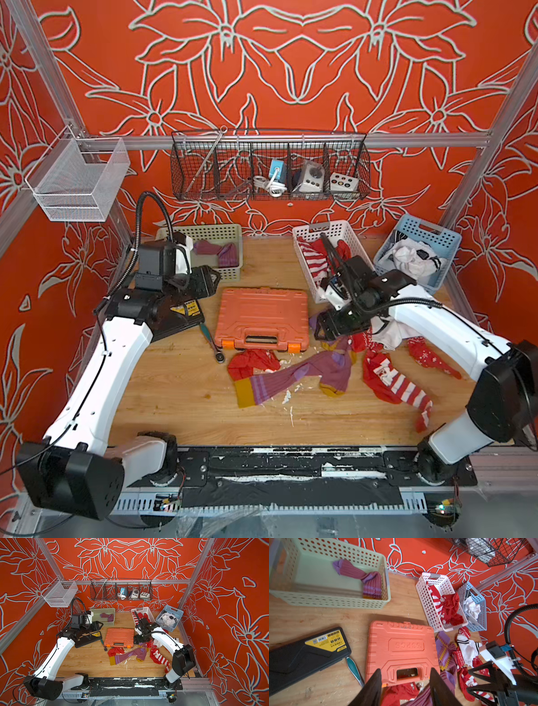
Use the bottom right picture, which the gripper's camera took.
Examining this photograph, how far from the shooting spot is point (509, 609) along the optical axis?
611 mm

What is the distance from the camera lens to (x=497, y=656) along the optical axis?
0.216m

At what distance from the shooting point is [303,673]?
0.226 meters

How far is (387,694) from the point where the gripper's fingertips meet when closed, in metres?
0.262

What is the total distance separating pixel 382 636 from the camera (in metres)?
0.308

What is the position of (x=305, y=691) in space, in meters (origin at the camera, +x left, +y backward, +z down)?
(0.248, -0.233, 0.169)

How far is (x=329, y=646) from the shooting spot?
0.866 ft

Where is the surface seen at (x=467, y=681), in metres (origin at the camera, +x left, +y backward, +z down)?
(-0.299, -0.452, 0.279)

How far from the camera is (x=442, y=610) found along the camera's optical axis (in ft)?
1.627

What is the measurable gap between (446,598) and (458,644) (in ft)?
0.843

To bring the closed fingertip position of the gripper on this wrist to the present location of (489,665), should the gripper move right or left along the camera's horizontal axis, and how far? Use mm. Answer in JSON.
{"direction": "right", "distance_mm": 236}

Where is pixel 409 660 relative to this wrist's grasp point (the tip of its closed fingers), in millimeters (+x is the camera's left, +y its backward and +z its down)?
(-16, -225, 80)

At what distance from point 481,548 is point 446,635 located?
367 millimetres

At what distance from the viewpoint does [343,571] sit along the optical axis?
350 mm

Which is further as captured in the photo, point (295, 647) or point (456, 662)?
point (456, 662)

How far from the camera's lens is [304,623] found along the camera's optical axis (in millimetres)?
275

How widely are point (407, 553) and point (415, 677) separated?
1.641 ft

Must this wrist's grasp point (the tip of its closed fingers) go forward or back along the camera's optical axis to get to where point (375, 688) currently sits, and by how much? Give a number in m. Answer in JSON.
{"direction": "back", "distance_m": 0.017}

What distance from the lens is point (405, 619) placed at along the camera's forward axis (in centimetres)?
43.9

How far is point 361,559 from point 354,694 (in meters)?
0.451

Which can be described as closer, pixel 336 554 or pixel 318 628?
pixel 318 628

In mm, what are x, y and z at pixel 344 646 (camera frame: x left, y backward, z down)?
(179, -278, 76)

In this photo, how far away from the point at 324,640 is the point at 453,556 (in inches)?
25.39

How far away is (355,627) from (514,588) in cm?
93.3

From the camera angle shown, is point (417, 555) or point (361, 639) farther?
point (417, 555)

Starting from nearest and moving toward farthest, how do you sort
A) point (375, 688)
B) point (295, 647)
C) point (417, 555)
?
point (375, 688), point (295, 647), point (417, 555)

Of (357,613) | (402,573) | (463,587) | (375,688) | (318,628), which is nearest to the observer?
(375,688)
